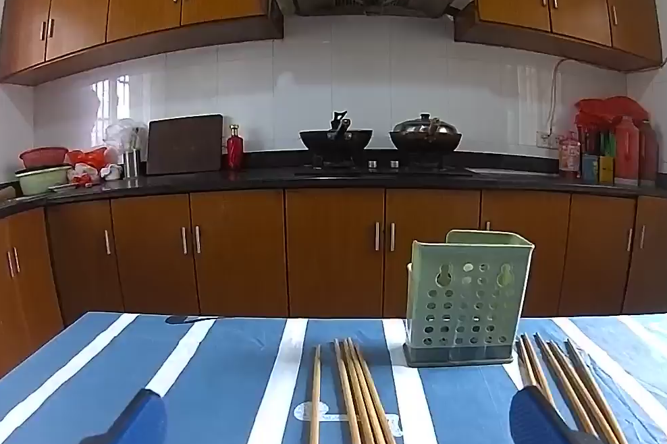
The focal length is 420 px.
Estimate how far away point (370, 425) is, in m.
0.35
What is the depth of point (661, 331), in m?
0.51
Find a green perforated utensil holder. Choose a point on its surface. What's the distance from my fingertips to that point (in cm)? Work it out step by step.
Where the fingertips would meet: at (339, 386), depth ~ 13.1 cm
Green perforated utensil holder: at (467, 284), depth ~ 42.9 cm
Ahead = object depth - fingertip depth = 42.9 - 13.1 = 29.8 cm
Right of the fingertips ~ 13.6 cm
Down from the fingertips ~ -2.8 cm
Distance = sqrt(ahead**2 + right**2 + down**2) = sqrt(29.8**2 + 13.6**2 + (-2.8)**2) = 32.9 cm
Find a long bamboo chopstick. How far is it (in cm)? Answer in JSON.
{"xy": [313, 421], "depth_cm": 36.1}
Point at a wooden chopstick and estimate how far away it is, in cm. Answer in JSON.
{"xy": [343, 372], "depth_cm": 44.2}
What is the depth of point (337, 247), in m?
1.61
